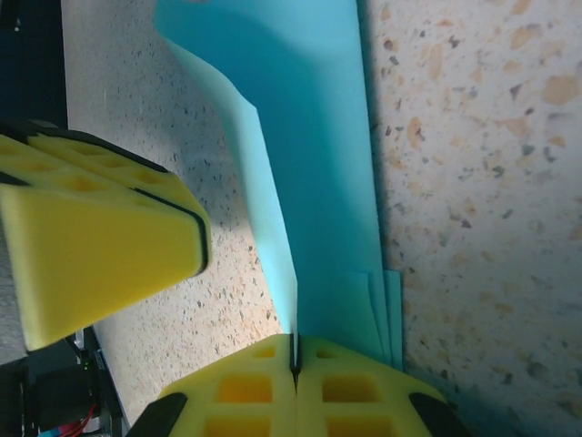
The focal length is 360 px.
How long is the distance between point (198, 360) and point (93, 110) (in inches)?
12.64

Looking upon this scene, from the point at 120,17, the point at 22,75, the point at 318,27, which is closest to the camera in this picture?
the point at 318,27

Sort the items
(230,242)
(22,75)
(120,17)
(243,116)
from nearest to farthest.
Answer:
(243,116) < (230,242) < (120,17) < (22,75)

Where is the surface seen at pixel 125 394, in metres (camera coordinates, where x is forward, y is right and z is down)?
(0.337, -0.159, 0.164)

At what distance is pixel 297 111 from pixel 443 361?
0.068 m

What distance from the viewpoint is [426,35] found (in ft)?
0.219

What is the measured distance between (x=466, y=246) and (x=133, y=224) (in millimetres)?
68

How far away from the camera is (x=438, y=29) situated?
65 mm

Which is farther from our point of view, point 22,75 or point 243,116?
point 22,75

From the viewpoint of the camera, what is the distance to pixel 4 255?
0.070m

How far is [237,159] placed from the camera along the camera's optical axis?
123 mm

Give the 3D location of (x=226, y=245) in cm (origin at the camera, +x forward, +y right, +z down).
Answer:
(14.0, -2.6, 0.9)

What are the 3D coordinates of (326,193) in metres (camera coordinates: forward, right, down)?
(0.089, 0.008, -0.007)

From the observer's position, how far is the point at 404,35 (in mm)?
70

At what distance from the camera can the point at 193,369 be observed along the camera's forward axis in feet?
0.595

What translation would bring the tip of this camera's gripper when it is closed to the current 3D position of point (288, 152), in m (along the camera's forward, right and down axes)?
(0.005, -0.002, -0.054)

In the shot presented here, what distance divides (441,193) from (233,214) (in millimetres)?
84

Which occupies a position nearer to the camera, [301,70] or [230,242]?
[301,70]

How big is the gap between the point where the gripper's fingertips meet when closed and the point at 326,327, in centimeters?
1.0

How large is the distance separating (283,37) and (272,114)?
0.066 ft

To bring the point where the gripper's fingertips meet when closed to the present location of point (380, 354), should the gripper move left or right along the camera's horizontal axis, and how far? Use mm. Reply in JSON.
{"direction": "right", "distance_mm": 18}

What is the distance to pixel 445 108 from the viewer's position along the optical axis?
0.213 ft

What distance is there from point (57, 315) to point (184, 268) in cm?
2.7

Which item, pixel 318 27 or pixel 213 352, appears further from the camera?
pixel 213 352

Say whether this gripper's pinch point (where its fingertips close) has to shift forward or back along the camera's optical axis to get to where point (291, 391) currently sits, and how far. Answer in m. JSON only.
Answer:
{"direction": "back", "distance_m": 0.030}

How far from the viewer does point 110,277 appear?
0.255 ft

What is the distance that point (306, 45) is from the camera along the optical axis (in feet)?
0.291
